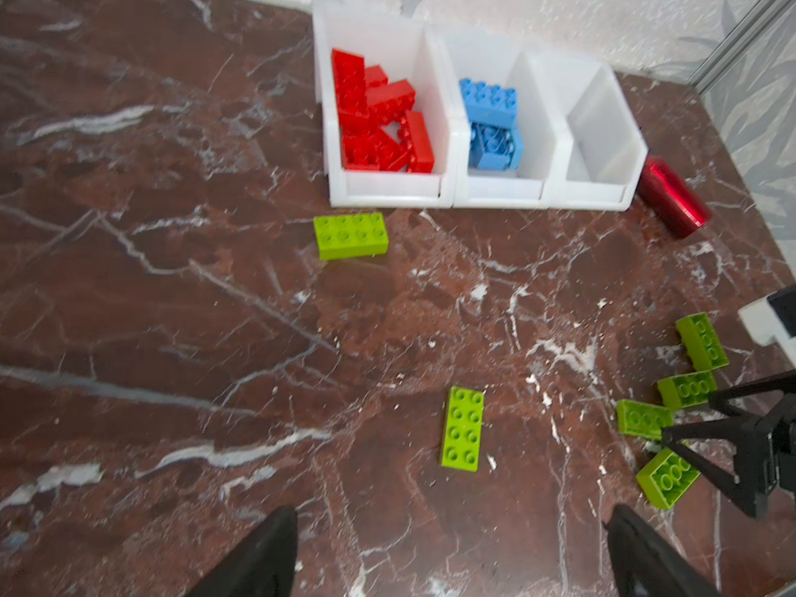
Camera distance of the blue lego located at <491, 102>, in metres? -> ~0.377 metres
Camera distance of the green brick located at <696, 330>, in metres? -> ~0.432 metres
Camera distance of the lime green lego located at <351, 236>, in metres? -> ~0.335 metres
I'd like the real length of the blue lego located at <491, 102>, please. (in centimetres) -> ~5.6 centimetres
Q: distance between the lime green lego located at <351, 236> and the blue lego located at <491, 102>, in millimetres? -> ~198 millimetres
